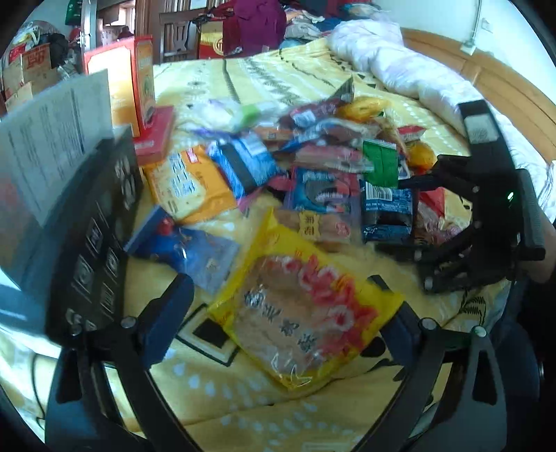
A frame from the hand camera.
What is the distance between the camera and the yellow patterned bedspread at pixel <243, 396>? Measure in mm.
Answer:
91 mm
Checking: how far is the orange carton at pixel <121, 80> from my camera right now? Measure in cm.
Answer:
16.1 cm
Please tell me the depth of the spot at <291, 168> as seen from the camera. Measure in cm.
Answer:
21.4 cm
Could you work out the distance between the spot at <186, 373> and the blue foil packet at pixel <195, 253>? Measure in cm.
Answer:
9.1 cm
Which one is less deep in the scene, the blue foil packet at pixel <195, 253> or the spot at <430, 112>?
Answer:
The blue foil packet at pixel <195, 253>
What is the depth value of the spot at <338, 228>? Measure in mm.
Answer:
187 mm
